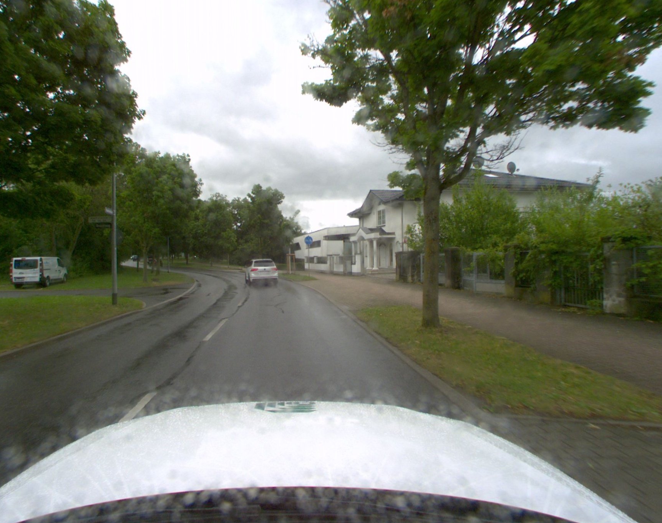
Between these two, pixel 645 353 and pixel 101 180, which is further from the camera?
pixel 101 180

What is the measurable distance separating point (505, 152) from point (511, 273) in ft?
18.5

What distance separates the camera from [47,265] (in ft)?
71.7

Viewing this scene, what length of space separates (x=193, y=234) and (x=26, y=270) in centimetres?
3758

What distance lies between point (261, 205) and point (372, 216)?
11.7 metres

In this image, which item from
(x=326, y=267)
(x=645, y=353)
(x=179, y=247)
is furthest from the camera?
(x=179, y=247)

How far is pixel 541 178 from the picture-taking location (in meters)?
30.9

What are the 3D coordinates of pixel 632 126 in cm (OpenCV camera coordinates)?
(393, -178, 557)

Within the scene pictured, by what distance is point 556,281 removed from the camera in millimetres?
10539

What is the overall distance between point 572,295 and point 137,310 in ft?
40.8

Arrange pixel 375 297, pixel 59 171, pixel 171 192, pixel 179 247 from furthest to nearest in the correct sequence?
pixel 179 247 > pixel 171 192 > pixel 375 297 > pixel 59 171

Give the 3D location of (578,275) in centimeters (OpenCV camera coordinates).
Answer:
(673, 40, 1147)

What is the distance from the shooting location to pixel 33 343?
21.0 feet

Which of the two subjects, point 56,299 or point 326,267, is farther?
point 326,267

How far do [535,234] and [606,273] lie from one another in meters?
2.14

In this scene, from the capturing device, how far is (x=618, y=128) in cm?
560

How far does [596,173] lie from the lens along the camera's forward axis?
10342 mm

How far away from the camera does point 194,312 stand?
10733mm

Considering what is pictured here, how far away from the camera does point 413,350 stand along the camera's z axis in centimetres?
613

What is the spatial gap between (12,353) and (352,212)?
36814mm

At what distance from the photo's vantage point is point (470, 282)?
14.8m

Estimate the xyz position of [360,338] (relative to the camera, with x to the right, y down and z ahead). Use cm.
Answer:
(50, 146, 732)

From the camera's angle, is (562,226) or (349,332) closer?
(349,332)
